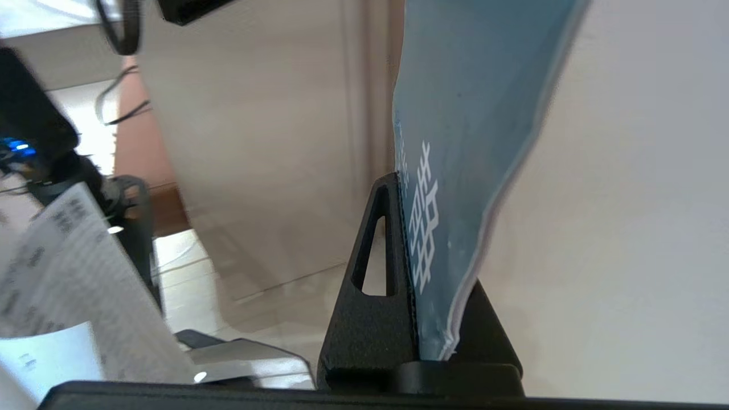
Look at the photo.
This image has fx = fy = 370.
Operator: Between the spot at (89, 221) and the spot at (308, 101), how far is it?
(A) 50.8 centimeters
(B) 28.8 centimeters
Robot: A
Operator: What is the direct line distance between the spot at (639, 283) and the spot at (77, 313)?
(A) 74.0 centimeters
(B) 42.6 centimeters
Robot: B
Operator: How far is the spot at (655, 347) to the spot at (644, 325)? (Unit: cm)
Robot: 1.8 centimeters
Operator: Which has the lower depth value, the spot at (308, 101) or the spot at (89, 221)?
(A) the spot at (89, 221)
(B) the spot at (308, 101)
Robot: A
